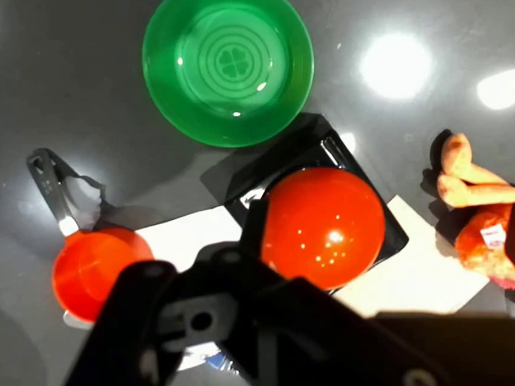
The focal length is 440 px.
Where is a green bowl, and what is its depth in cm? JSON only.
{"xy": [229, 62], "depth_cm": 35.2}
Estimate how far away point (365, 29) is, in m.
0.36
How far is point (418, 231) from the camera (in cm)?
40.8
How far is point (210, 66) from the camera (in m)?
0.35
